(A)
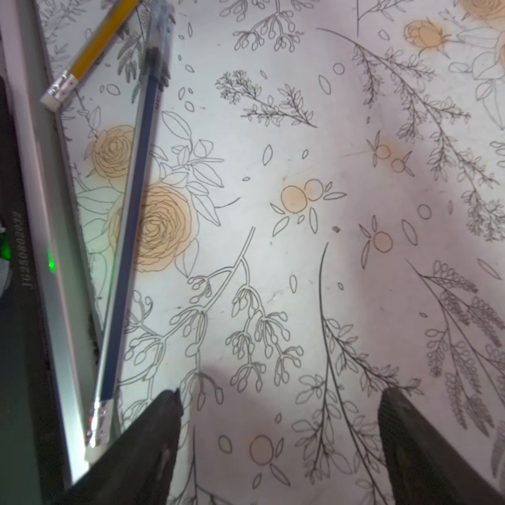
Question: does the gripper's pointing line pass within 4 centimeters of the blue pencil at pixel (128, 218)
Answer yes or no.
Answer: No.

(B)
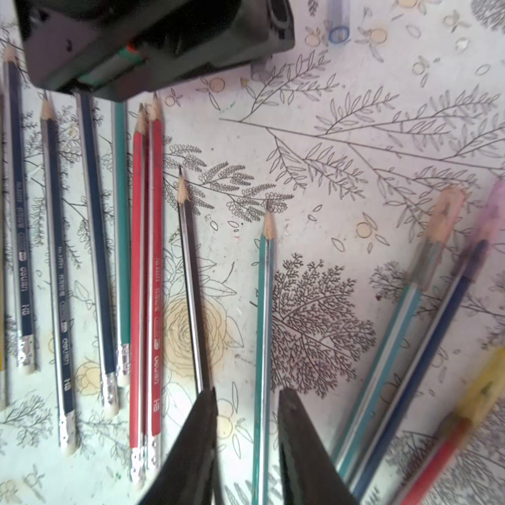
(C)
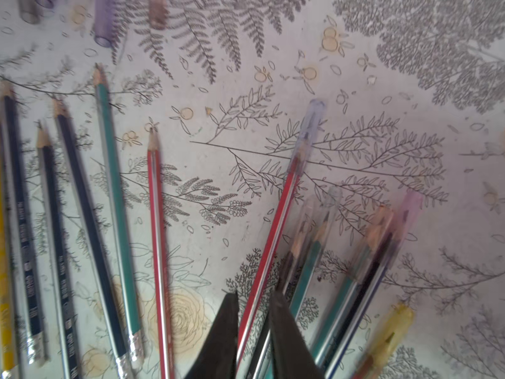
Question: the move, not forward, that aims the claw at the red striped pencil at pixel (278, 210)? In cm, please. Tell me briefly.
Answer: Move 1.6 centimeters to the right and 1.4 centimeters up.

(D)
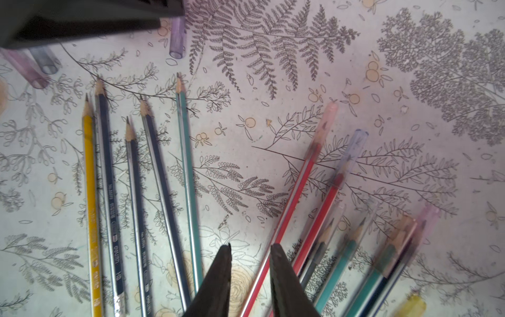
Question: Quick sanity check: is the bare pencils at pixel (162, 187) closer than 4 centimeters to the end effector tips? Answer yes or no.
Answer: No.

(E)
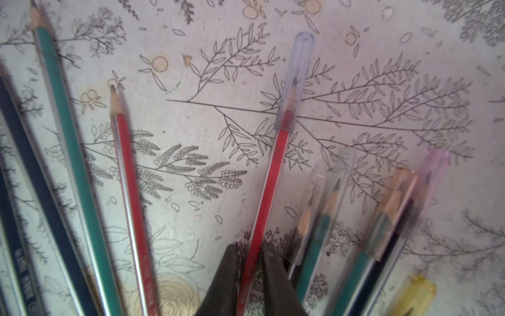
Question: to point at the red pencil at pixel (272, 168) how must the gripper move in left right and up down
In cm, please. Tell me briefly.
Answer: Jog 1.2 centimeters to the right and 3.8 centimeters up.

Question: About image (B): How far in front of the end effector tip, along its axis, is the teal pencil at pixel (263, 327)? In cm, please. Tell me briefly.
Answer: It's 4.6 centimeters.

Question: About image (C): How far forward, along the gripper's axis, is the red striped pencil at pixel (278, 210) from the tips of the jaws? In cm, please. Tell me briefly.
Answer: It's 5.3 centimeters.

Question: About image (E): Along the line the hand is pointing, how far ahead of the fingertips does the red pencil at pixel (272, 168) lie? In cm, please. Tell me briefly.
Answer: Around 2.1 centimeters forward.

